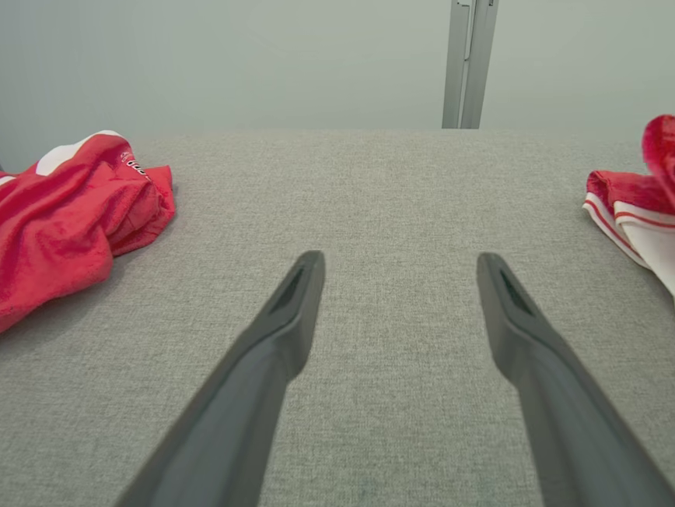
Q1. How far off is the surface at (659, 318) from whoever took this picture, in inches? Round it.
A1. 8 in.

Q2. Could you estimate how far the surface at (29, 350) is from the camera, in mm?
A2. 235 mm.

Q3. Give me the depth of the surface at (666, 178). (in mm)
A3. 208 mm.

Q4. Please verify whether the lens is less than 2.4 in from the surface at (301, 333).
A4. No.

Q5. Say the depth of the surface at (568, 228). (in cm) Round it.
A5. 26 cm.

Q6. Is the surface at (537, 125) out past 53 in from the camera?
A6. No.

